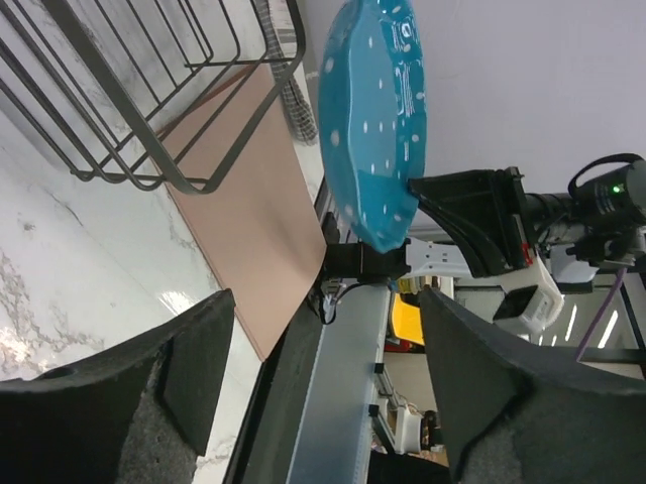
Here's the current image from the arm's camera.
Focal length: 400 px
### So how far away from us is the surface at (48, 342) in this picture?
Around 9.9in.

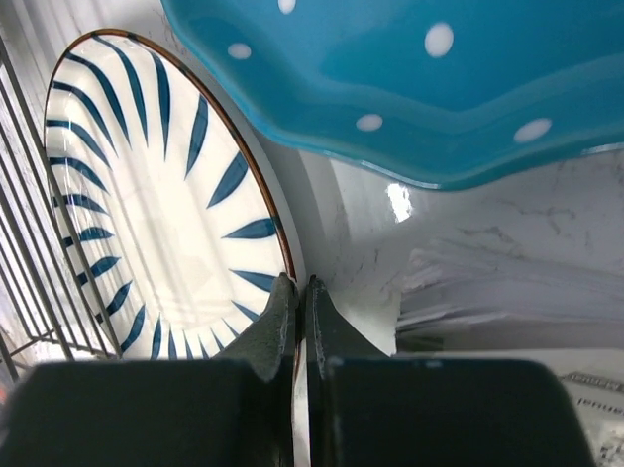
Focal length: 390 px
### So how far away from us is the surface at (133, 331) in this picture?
Around 10.4in.

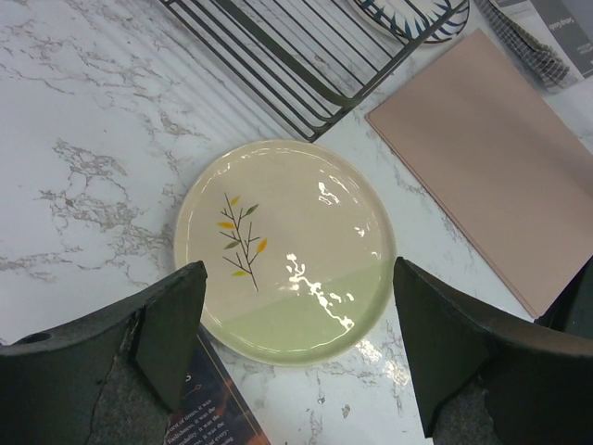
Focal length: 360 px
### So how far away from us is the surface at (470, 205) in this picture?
Around 16.7in.

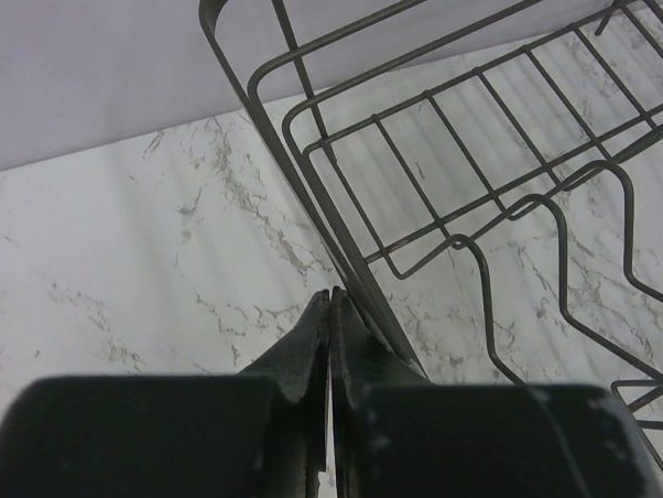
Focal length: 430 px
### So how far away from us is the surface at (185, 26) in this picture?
Around 7.1in.

